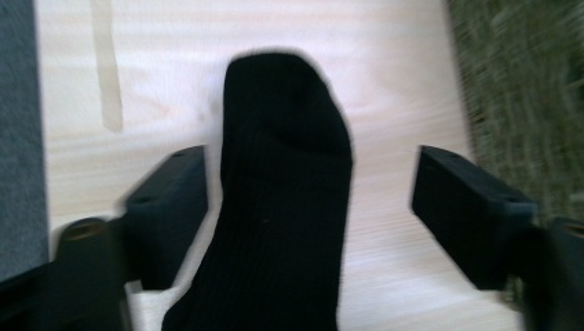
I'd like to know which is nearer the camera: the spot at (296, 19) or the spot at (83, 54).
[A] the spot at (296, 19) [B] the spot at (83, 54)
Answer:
B
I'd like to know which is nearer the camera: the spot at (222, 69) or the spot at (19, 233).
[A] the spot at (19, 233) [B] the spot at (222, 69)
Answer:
B
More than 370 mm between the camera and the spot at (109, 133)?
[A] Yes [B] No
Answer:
B
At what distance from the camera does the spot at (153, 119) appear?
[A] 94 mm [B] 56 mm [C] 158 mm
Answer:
C
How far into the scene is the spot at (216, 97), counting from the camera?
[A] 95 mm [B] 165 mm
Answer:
B
